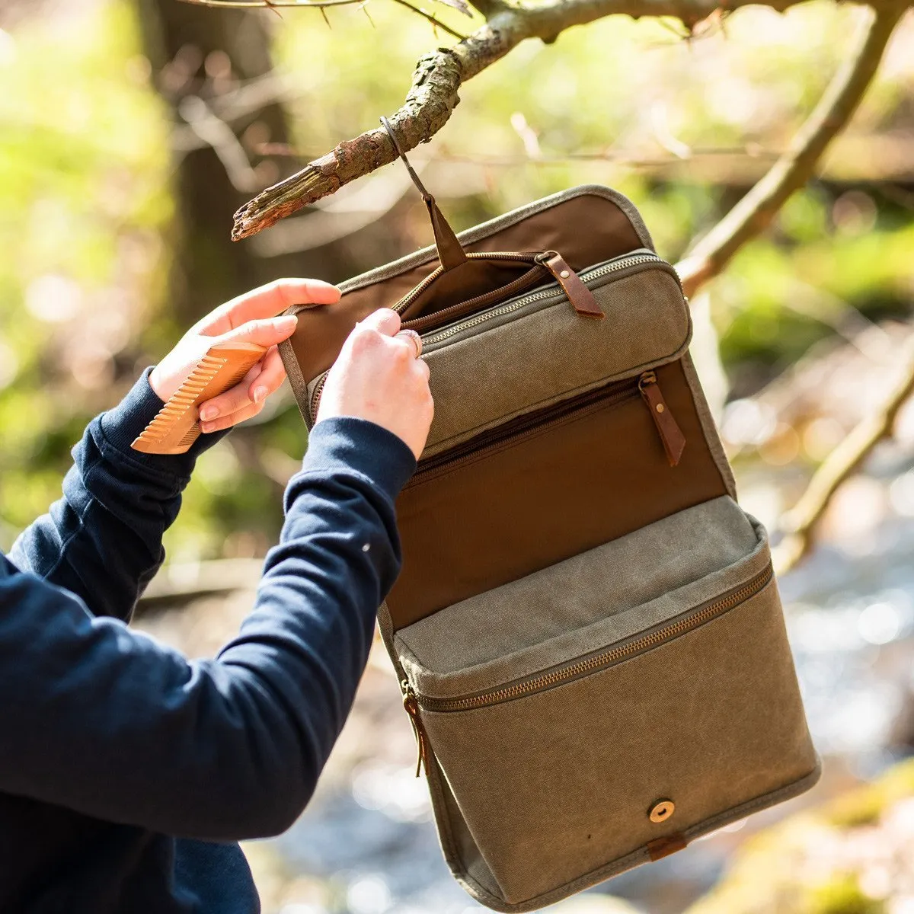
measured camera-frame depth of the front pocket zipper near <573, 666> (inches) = 44
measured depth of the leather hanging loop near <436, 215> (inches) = 44
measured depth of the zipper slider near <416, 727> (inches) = 45
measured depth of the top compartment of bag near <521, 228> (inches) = 46
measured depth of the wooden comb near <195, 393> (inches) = 43
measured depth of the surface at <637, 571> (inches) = 46
